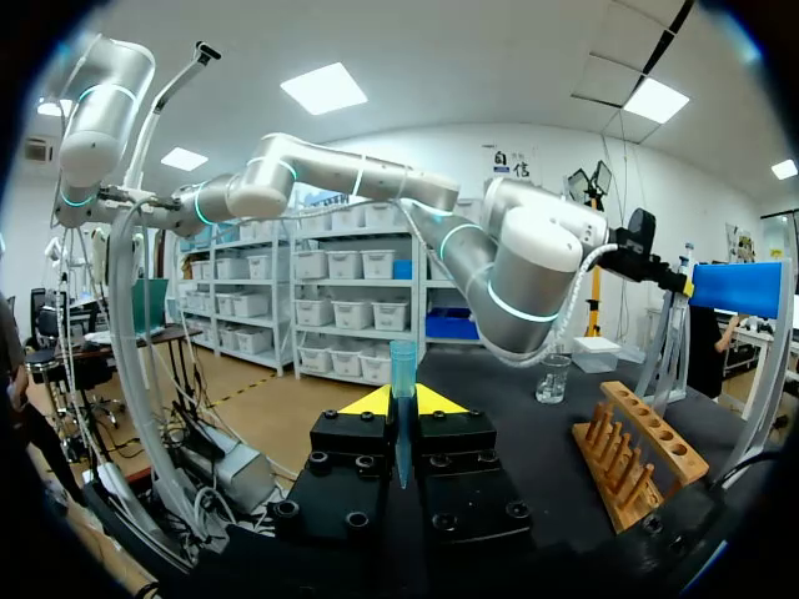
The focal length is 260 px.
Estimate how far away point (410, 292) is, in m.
2.456
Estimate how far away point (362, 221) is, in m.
2.173
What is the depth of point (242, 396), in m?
1.798
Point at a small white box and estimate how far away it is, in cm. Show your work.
Position in the image: (345, 265)
Edge pixels: (328, 265), (362, 265)
Size in pixels = 362 - 328 = 34 px
Real size ≈ 29.5 cm
Depth = focal length × real size / size in pixels = 260 × 29.5 / 34 = 225.6 cm
